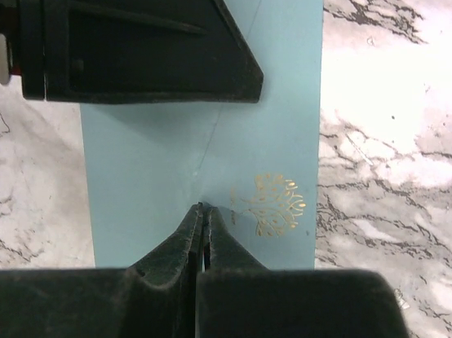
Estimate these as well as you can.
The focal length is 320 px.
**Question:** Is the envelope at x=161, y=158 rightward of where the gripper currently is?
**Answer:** no

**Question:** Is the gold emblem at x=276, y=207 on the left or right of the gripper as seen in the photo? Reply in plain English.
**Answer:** The gold emblem at x=276, y=207 is positioned to the gripper's right.

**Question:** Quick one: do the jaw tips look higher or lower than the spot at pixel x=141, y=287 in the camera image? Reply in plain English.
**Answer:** The jaw tips are higher in the camera image.

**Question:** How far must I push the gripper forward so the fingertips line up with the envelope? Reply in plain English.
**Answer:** Depth-wise, along the approach, the envelope lies in front of the fingers by 22 mm.

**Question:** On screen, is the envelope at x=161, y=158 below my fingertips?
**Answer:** No.

